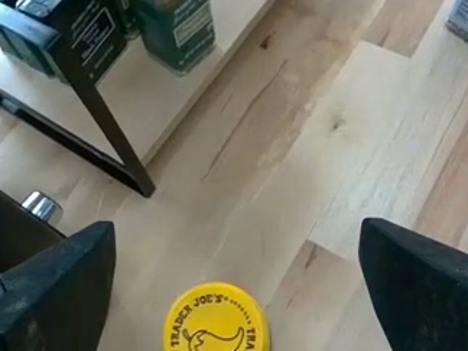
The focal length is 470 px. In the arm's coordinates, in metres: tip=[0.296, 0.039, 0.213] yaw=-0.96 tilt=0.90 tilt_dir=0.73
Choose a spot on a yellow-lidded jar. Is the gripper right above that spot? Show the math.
Yellow-lidded jar: pixel (217, 328)
Going straight down, the gripper lands at: (249, 335)
Error right in the picture ≈ -0.014 m
Error up in the picture ≈ 0.004 m
Picture right, in the arm's axes = (cos(yaw), sin(yaw)) = (cos(-0.96), sin(-0.96)) = (0.574, -0.819)
Picture up, in the arm's axes = (-sin(yaw), cos(yaw)) = (0.819, 0.574)
Move = error right · picture right + error up · picture up = -0.014 · (0.574, -0.819) + 0.004 · (0.819, 0.574) = (-0.005, 0.014) m
Target = tip + move = (0.296, 0.039) + (-0.005, 0.014) = (0.291, 0.053) m
Length of the move = √((-0.005)² + 0.014²) = 0.015 m
Lined up (within 0.02 m)? 0.015 < 0.02, so yes
